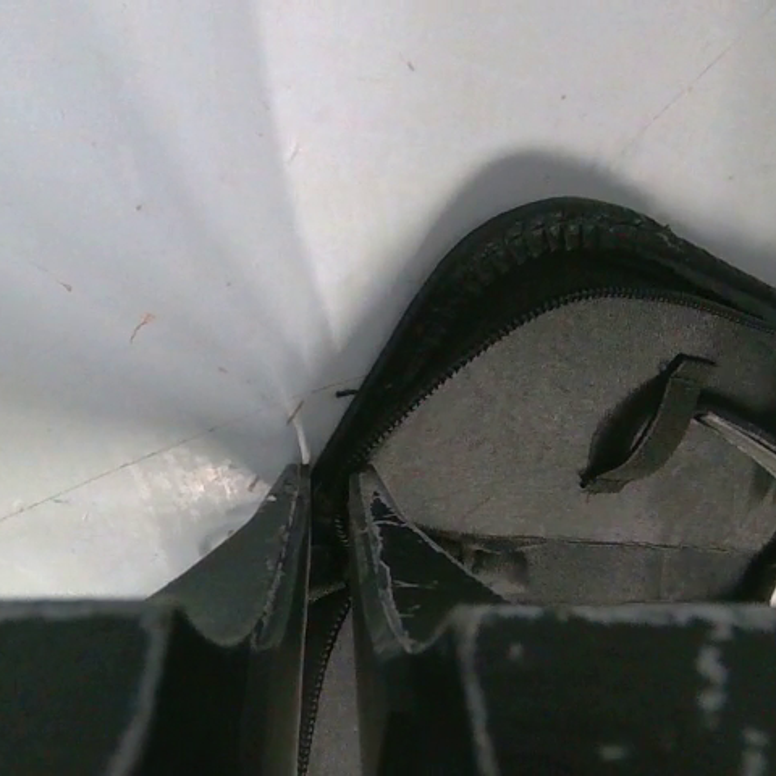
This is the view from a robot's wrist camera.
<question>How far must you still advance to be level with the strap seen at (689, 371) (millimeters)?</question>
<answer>Looks like 33 mm.</answer>
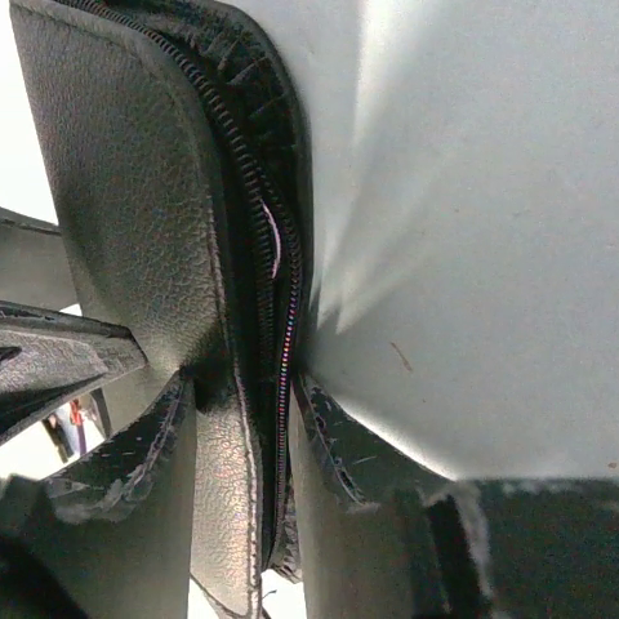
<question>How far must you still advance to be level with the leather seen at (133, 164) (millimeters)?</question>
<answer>Looks like 24 mm.</answer>
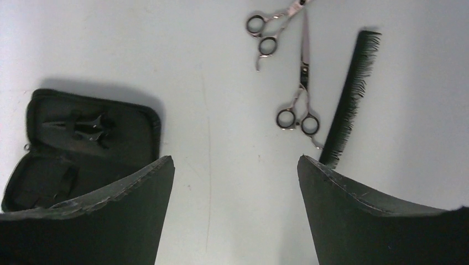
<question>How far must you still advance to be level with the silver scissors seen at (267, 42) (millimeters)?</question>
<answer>Looks like 196 mm.</answer>
